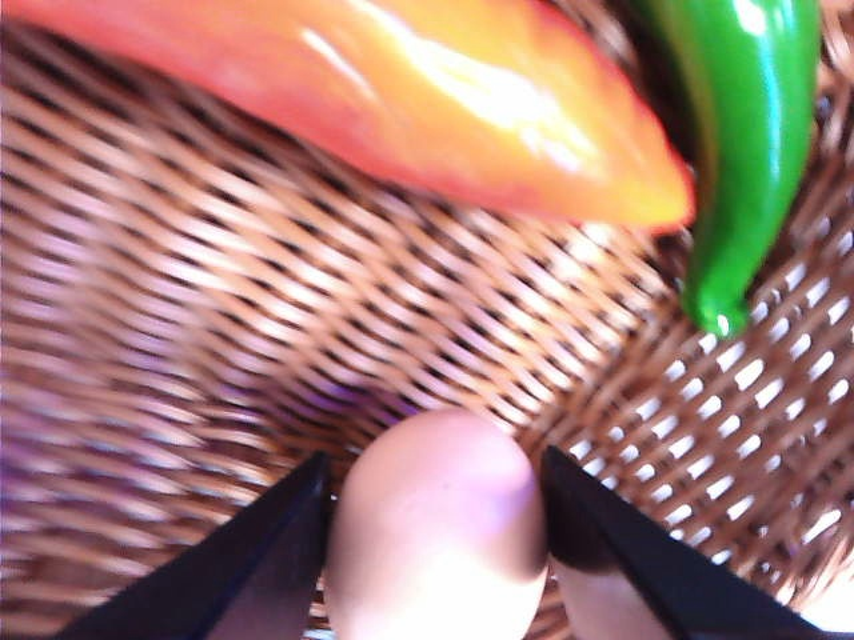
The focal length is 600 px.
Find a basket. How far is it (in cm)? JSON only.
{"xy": [230, 306], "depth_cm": 12.5}
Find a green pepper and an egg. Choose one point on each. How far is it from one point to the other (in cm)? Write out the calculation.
Green pepper: pixel (745, 54), depth ≈ 9.4 cm
Egg: pixel (437, 554), depth ≈ 9.6 cm
Gap across the image ≈ 9.2 cm
Depth gap = 9.6 − 9.4 = 0.2 cm
Distance = √(gap across the image² + depth gap²) = √(9.2² + 0.2²) = 9.2 cm
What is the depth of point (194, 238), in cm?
11.9
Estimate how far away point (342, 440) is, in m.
0.147
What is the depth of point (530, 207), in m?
0.104
